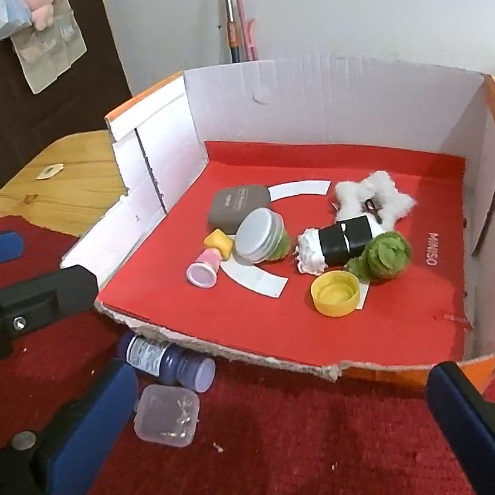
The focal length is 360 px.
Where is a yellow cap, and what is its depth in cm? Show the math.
Location: (337, 294)
Opposite edges: (309, 295), (360, 292)
Size in the image = √((360 - 309)² + (295 - 292)²) = 51 px
Real size ≈ 3.2 cm
Distance from the camera = focal length · real size / size in the image = 360 · 3.2 / 51 = 22.6 cm
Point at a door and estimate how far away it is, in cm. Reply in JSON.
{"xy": [33, 117], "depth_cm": 101.9}
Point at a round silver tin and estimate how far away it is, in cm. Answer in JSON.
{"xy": [258, 235], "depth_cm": 24.8}
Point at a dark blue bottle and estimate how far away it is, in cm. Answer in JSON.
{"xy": [171, 360], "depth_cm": 19.2}
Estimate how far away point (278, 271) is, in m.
0.26
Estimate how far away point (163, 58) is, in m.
1.32
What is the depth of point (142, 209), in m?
0.30
